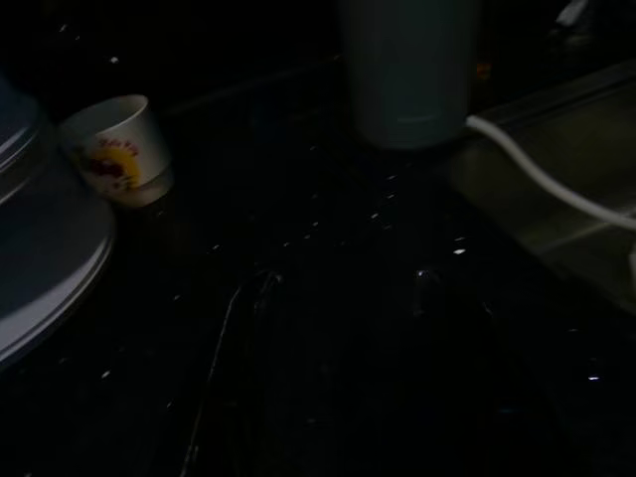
<question>nearer the camera? the point at (x=124, y=397) or the point at (x=392, y=166)</question>
<answer>the point at (x=124, y=397)</answer>
<question>The point at (x=408, y=163) vs the point at (x=614, y=76): is the first one nearer the camera? Write 1 for yes and 0 for no.</question>
<answer>1</answer>
<question>what depth is the point at (x=602, y=119) at
I need it in mm.</question>
<answer>463 mm</answer>
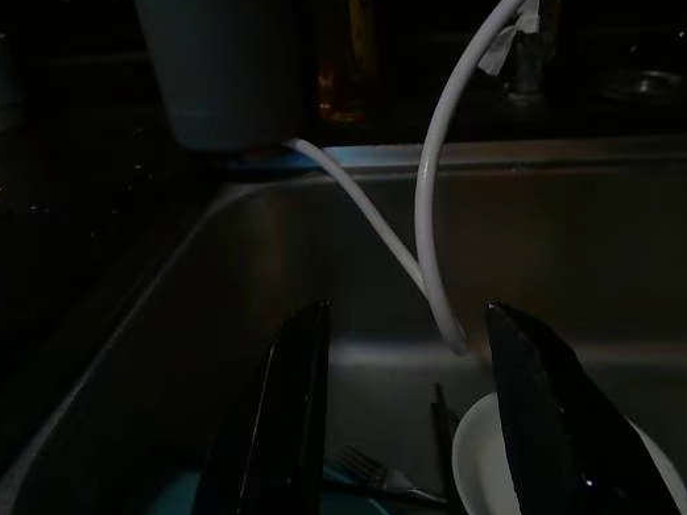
<question>nearer the camera? the point at (x=377, y=376) or the point at (x=227, y=144)</question>
<answer>the point at (x=227, y=144)</answer>
<question>The point at (x=559, y=161) vs the point at (x=354, y=495): is the first one nearer the camera? Write 1 for yes and 0 for no.</question>
<answer>0</answer>
<question>what depth is the point at (x=471, y=445) at
I need it in mm.</question>
<answer>394 mm</answer>
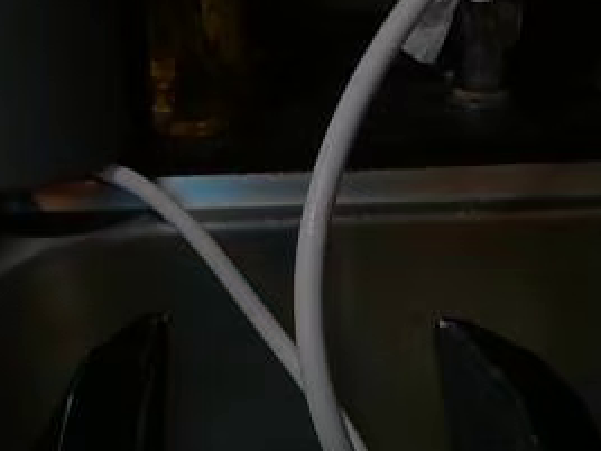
<question>what depth is the point at (x=66, y=225) at
I need it in mm.</question>
<answer>461 mm</answer>
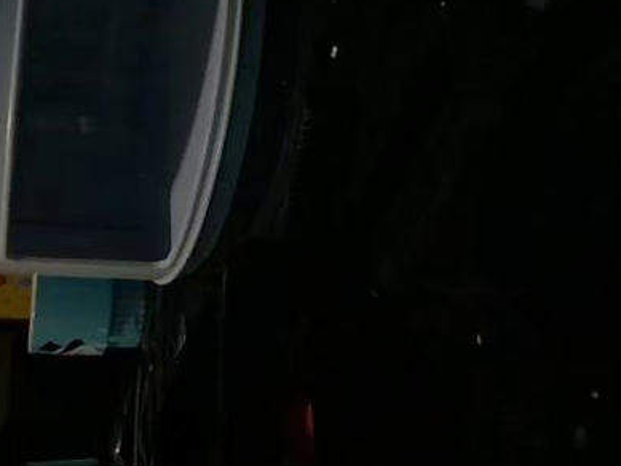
<question>what depth is the point at (x=205, y=99) at
I need it in mm.</question>
<answer>268 mm</answer>
